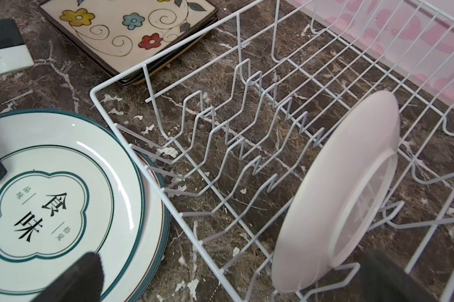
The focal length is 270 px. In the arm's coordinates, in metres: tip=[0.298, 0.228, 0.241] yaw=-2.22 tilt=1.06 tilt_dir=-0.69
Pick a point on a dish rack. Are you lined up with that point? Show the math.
Dish rack: pixel (247, 113)
Where the gripper would land if lowered straight down: (213, 292)
Gap right in the picture: about 0.045 m
Gap up in the picture: about 0.216 m
Picture right, in the arm's axes = (cos(yaw), sin(yaw)) = (cos(-2.22), sin(-2.22)) = (-0.605, -0.797)
Picture up, in the arm's axes = (-sin(yaw), cos(yaw)) = (0.797, -0.605)
Move = gap right * picture right + gap up * picture up = 0.045 * (-0.605, -0.797) + 0.216 * (0.797, -0.605) = (0.145, -0.167) m
Goal = tip + move = (0.298, 0.228) + (0.145, -0.167) = (0.443, 0.061) m
Length of the move = sqrt(0.145^2 + (-0.167)^2) = 0.221 m
Lined up (within 0.02 m)? 0.221 >= 0.02, so no
